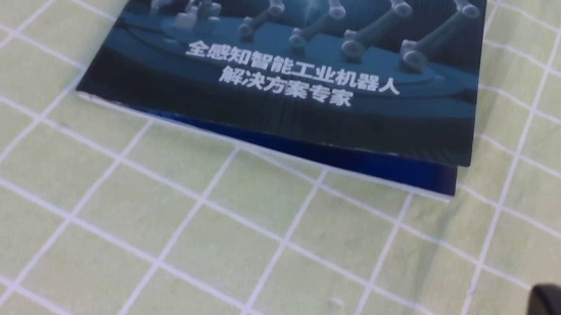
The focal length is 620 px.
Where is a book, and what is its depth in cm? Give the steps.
Location: (310, 32)
Opposite edges: (120, 14), (481, 50)
Size in pixels = √((481 - 120)² + (50 - 14)²) = 363 px
Physical size ≈ 22.3 cm
Distance = focal length · physical size / size in pixels = 620 · 22.3 / 363 = 38.1 cm
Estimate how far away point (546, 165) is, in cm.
38.0
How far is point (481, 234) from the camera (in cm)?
34.5
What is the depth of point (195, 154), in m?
0.334
